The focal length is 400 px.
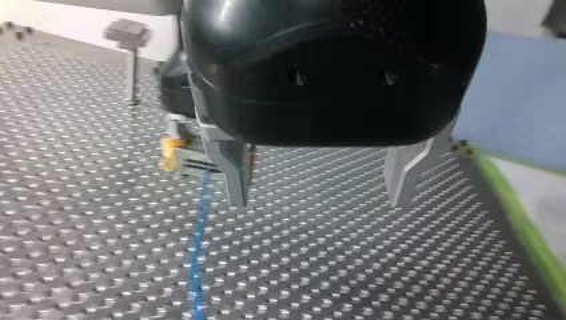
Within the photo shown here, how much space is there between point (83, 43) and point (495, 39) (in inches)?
39.30

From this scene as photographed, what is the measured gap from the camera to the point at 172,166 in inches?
11.61

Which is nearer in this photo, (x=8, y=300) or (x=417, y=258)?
(x=8, y=300)

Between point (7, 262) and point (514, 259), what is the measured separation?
53.8 centimetres

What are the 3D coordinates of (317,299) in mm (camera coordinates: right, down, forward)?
(28, 120, 372)

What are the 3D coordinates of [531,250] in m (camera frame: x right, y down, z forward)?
(0.321, 0.106, 0.533)

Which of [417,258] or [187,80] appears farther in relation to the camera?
[417,258]

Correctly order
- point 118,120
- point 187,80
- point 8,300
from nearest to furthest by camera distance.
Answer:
point 187,80 → point 8,300 → point 118,120

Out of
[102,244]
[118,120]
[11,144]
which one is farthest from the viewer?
[118,120]

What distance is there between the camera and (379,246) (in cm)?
46.0

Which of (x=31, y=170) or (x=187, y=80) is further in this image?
(x=31, y=170)

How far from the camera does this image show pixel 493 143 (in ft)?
2.827

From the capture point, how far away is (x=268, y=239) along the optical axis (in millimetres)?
419

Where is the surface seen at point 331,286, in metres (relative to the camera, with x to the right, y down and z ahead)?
(0.043, 0.113, 0.390)

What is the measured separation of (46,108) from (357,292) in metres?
0.428

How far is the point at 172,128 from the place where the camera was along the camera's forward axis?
28.5 cm

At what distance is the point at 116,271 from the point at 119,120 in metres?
0.248

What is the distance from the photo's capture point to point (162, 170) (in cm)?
46.7

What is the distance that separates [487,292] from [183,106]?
378mm

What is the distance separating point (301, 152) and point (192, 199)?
0.195 meters

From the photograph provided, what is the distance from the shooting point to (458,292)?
0.429 meters

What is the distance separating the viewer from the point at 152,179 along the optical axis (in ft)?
1.468

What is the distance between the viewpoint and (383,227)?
0.488 m
